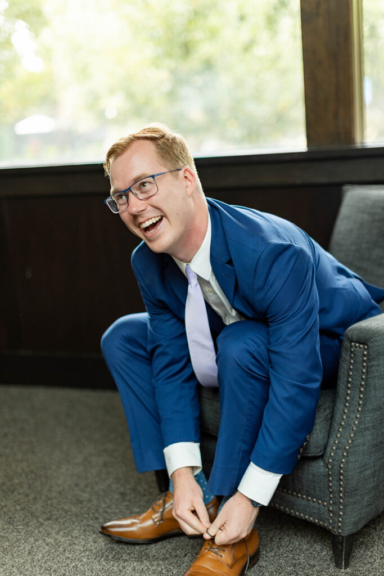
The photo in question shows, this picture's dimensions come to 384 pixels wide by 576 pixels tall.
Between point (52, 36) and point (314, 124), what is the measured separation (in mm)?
1346

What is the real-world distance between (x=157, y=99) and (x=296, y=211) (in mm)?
860

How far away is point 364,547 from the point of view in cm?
158

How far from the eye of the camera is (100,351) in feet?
9.59

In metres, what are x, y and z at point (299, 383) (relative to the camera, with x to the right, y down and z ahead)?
(0.24, 0.22, 1.38)

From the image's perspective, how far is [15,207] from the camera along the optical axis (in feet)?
9.52

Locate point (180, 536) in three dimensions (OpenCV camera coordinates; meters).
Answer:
(-0.03, 0.70, 1.70)

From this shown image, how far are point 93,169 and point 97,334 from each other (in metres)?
0.78

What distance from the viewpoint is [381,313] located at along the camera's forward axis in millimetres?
1708

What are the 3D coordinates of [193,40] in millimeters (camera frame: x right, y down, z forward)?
(5, -1084, 2648)

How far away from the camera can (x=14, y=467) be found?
2203 millimetres

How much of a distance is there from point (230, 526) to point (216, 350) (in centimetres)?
47

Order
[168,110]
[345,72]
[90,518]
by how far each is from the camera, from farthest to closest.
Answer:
[168,110], [345,72], [90,518]

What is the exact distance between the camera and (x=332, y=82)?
7.70 ft

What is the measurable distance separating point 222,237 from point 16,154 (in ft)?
6.30

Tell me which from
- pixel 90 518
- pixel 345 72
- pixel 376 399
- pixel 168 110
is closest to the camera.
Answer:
pixel 376 399

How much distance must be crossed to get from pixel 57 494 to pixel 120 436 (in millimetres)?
452

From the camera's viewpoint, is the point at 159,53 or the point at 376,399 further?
the point at 159,53

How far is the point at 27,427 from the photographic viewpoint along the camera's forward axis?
2551mm

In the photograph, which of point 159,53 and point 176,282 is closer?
point 176,282

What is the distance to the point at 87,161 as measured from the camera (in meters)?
2.78

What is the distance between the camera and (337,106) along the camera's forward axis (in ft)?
7.73

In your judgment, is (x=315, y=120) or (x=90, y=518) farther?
(x=315, y=120)
